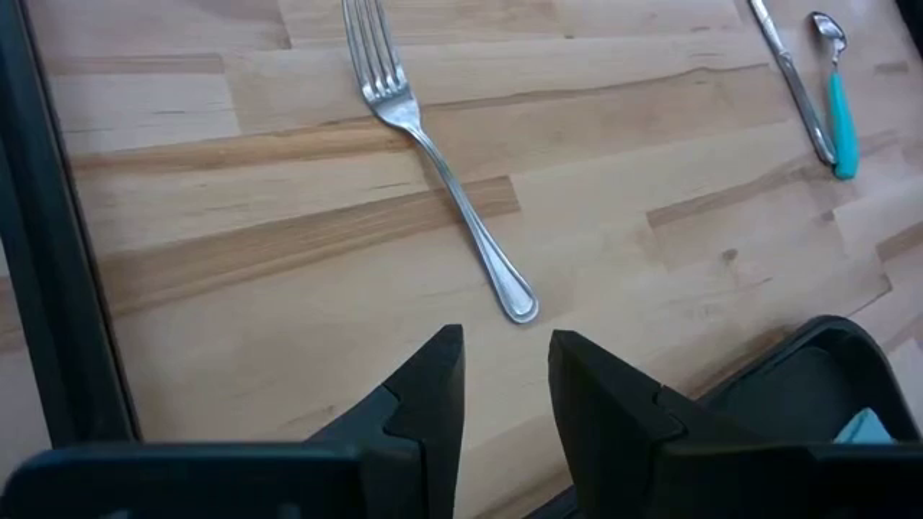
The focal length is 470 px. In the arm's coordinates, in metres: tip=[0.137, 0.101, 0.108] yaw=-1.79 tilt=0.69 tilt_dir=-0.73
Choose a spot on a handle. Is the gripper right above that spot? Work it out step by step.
Handle: pixel (844, 129)
Spot straight below the gripper: (389, 364)
Offset right in the image ~ 0.350 m
Offset up in the image ~ 0.186 m
Image right, in the arm's axes = (cos(yaw), sin(yaw)) = (cos(-1.79), sin(-1.79)) = (-0.217, -0.976)
Image up, in the arm's axes = (-sin(yaw), cos(yaw)) = (0.976, -0.217)
Move = offset right * image right + offset up * image up = 0.350 * (-0.217, -0.976) + 0.186 * (0.976, -0.217) = (0.106, -0.382) m
New position = tip + move = (0.137, 0.101) + (0.106, -0.382) = (0.243, -0.281) m
Distance to move = sqrt(0.106**2 + (-0.382)**2) = 0.396 m
Lined up (within 0.02 m)? 0.396 >= 0.02, so no
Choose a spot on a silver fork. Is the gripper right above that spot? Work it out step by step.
Silver fork: pixel (390, 98)
Spot straight below the gripper: (389, 364)
Offset right in the image ~ -0.006 m
Offset up in the image ~ 0.135 m
Image right, in the arm's axes = (cos(yaw), sin(yaw)) = (cos(-1.79), sin(-1.79)) = (-0.217, -0.976)
Image up, in the arm's axes = (-sin(yaw), cos(yaw)) = (0.976, -0.217)
Move = offset right * image right + offset up * image up = -0.006 * (-0.217, -0.976) + 0.135 * (0.976, -0.217) = (0.133, -0.023) m
New position = tip + move = (0.137, 0.101) + (0.133, -0.023) = (0.270, 0.078) m
Distance to move = sqrt(0.133**2 + (-0.023)**2) = 0.135 m
Lined up (within 0.02 m)? 0.135 >= 0.02, so no
